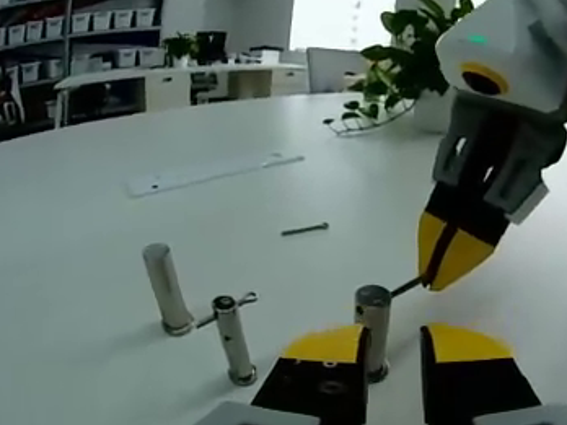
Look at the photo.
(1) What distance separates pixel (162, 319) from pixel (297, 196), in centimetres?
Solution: 25.2
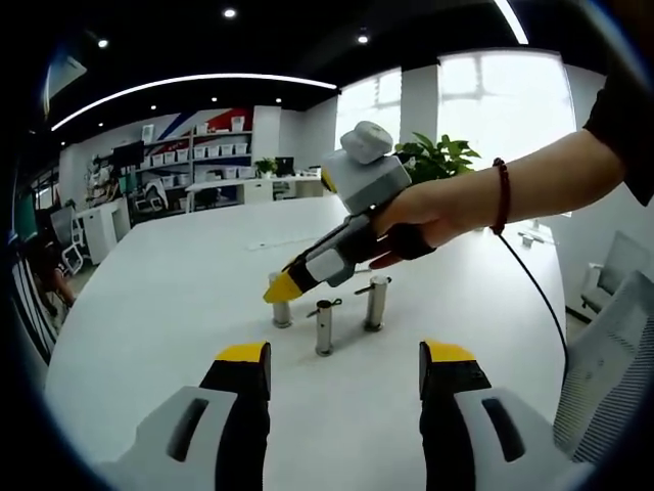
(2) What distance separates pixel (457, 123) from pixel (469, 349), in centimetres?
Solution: 285.6
